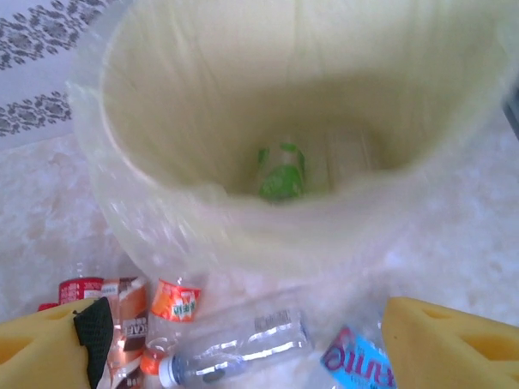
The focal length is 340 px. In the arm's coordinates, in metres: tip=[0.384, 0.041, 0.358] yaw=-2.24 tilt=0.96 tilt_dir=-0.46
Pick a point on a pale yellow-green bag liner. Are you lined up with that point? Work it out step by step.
Pale yellow-green bag liner: pixel (227, 106)
Spot straight below the gripper: (326, 348)
Error right in the picture ≈ -0.079 m
Error up in the picture ≈ 0.258 m
Picture right, in the arm's axes = (cos(yaw), sin(yaw)) = (cos(-2.24), sin(-2.24)) = (-0.620, -0.784)
Picture up, in the arm's axes = (-sin(yaw), cos(yaw)) = (0.784, -0.620)
Move = error right × picture right + error up × picture up = -0.079 × (-0.620, -0.784) + 0.258 × (0.784, -0.620) = (0.251, -0.098) m
Target = tip + move = (0.384, 0.041) + (0.251, -0.098) = (0.635, -0.057) m
Length of the move = √(0.251² + (-0.098)²) = 0.269 m
Lined up (within 0.02 m)? 0.269 ≥ 0.02, so no
